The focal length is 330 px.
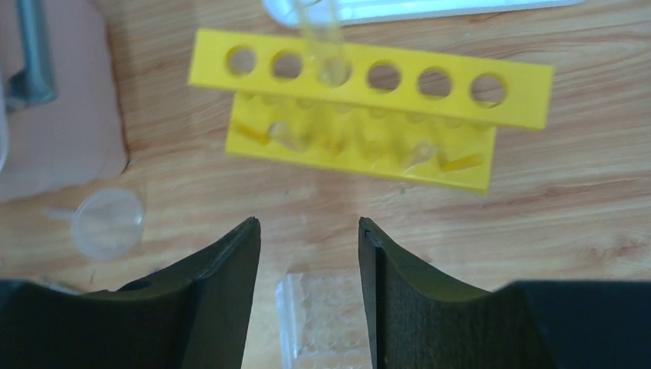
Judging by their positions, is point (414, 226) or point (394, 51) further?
point (414, 226)

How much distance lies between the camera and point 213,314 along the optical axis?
83 millimetres

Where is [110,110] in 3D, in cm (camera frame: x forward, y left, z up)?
(30.6, 19.8, 6.7)

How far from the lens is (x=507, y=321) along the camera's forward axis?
3.6 centimetres

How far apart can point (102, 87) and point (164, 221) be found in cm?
13.5

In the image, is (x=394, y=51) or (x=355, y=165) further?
(x=355, y=165)

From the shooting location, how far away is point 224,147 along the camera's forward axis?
1.027ft

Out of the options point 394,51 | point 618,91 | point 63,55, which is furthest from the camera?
point 618,91

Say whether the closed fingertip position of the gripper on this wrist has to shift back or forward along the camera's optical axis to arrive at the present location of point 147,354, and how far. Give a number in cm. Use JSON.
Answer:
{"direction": "back", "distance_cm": 9.2}

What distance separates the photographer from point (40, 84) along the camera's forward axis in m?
0.200

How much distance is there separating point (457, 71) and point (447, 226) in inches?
5.42

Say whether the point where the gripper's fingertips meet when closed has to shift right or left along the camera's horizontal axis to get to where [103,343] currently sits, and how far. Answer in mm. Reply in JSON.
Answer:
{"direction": "left", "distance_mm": 25}

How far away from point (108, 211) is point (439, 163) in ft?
1.033

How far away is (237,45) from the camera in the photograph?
0.720 feet

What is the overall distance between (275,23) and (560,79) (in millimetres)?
258

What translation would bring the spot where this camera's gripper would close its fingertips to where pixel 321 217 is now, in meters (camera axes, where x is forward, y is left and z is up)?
(0.150, -0.005, -0.012)

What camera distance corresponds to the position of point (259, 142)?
294 millimetres

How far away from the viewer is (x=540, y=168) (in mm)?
278

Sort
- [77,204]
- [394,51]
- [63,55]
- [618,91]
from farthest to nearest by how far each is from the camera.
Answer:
[77,204], [618,91], [63,55], [394,51]

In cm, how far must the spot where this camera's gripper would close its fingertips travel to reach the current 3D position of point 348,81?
10.6

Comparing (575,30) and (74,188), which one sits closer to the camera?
(575,30)

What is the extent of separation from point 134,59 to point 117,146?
93 millimetres

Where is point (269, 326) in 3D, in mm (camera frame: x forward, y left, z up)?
(300, 49, -131)

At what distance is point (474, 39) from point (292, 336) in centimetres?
31.0

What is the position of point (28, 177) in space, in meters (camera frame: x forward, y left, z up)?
(0.226, 0.203, 0.004)

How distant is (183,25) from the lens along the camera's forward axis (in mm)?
324

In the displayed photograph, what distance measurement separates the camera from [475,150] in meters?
0.271
